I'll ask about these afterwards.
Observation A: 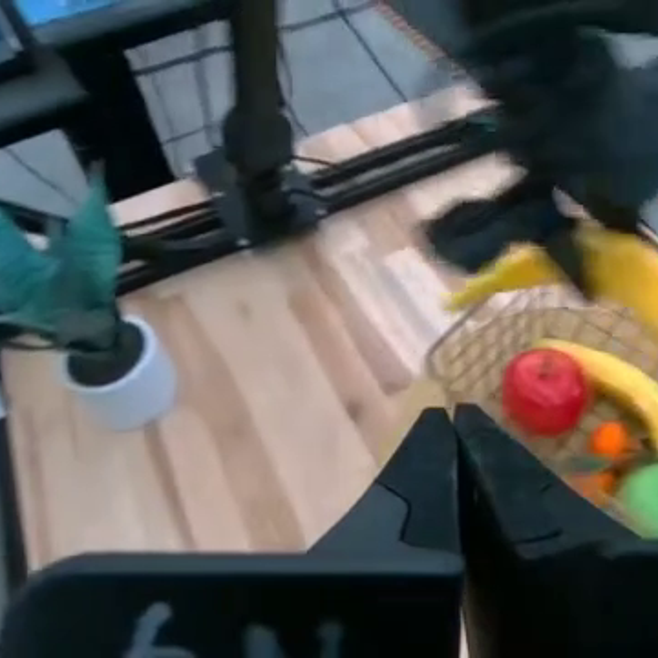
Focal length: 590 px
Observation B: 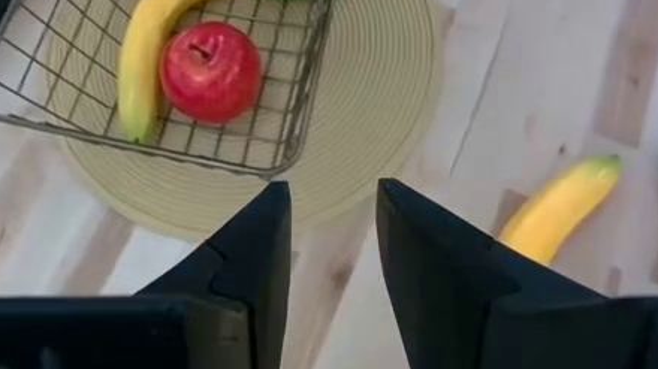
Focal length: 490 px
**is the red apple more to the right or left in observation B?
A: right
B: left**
B: left

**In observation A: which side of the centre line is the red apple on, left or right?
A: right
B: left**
A: right

